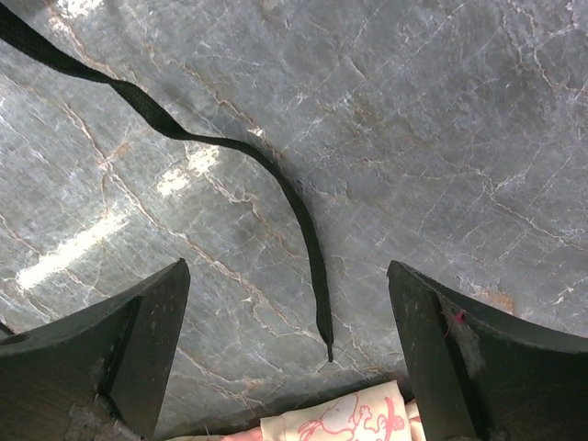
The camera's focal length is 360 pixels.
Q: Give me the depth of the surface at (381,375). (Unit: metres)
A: 0.234
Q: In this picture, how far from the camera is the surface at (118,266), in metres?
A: 0.200
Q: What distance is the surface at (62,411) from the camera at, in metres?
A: 0.068
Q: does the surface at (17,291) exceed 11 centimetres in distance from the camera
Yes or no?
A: yes
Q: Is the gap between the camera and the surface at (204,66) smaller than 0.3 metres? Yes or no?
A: yes
